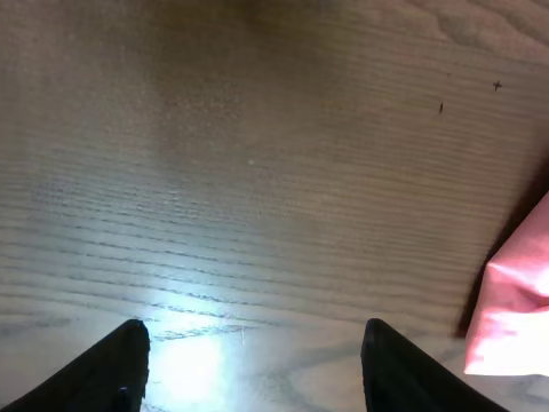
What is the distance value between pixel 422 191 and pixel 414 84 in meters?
0.064

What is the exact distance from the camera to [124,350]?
76mm

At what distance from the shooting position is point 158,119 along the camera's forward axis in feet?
0.608

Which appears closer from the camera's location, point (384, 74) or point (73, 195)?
point (73, 195)

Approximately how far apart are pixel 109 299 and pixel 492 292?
239mm

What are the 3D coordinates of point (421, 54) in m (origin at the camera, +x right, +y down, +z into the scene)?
(0.082, -0.085, 0.213)

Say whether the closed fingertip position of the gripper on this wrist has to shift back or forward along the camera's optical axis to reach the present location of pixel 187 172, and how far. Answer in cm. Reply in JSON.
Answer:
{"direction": "forward", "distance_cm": 10.0}

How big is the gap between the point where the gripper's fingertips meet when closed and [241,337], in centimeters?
13.8

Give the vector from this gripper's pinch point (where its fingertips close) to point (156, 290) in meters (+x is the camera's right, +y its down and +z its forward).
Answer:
(-0.059, 0.013, 0.110)

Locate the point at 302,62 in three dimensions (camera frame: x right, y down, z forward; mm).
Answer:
(14, -76, 198)

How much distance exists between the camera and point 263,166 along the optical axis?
0.671 feet

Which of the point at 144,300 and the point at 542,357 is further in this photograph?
the point at 542,357

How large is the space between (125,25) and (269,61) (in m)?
0.072

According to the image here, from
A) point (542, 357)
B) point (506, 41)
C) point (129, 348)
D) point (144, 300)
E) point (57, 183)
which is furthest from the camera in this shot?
point (542, 357)

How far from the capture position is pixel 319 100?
8.05 inches

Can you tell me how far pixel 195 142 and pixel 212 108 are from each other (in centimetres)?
2.0

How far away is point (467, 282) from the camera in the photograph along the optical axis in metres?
0.257

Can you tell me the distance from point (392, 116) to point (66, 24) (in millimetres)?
175

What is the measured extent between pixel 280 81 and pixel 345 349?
0.564 feet

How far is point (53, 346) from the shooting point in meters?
0.197

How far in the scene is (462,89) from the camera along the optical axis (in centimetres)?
22.5

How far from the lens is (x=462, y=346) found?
0.884ft

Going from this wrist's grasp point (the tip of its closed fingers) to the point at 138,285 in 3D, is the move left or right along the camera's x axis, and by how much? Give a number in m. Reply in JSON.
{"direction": "left", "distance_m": 0.068}

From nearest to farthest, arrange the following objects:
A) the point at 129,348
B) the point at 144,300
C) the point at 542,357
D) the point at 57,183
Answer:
1. the point at 129,348
2. the point at 57,183
3. the point at 144,300
4. the point at 542,357

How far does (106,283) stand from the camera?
0.645 feet

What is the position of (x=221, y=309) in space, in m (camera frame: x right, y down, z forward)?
(-0.032, 0.061, 0.217)

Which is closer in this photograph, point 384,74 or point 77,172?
point 77,172
